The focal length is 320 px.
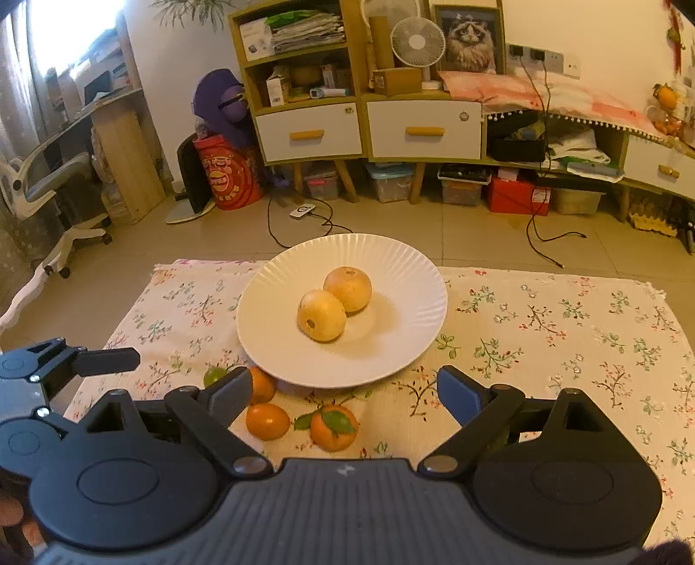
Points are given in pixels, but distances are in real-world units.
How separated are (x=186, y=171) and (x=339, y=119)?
2.243 feet

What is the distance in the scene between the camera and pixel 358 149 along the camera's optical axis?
1007 millimetres

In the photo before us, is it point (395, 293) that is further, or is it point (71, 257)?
point (71, 257)

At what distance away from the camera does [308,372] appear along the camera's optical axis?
26.9cm

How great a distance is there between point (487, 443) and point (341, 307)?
0.809 ft

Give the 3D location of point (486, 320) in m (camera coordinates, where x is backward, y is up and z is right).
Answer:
(-0.317, -0.027, 0.149)

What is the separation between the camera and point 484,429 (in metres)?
0.068

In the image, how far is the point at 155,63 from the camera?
1.081 metres

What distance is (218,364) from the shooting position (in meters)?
0.319

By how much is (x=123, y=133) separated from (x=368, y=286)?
1.745m

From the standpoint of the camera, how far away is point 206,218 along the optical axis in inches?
52.16

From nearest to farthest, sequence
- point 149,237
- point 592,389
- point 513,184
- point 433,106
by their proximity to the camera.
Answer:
1. point 592,389
2. point 433,106
3. point 513,184
4. point 149,237

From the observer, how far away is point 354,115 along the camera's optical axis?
0.922 m

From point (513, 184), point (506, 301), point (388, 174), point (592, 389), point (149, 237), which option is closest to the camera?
point (592, 389)

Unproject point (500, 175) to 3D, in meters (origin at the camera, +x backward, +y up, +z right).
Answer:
(-0.960, 0.408, 0.533)

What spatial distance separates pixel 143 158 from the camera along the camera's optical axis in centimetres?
145.2

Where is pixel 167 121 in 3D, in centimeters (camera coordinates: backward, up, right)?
(-132.9, 91.3, -93.0)

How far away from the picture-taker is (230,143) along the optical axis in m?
1.130

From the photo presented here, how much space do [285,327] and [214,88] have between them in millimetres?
1119

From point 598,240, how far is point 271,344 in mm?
1126

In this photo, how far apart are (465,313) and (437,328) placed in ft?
0.238

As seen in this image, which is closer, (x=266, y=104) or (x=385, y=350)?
(x=385, y=350)

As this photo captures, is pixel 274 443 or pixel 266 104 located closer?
pixel 274 443
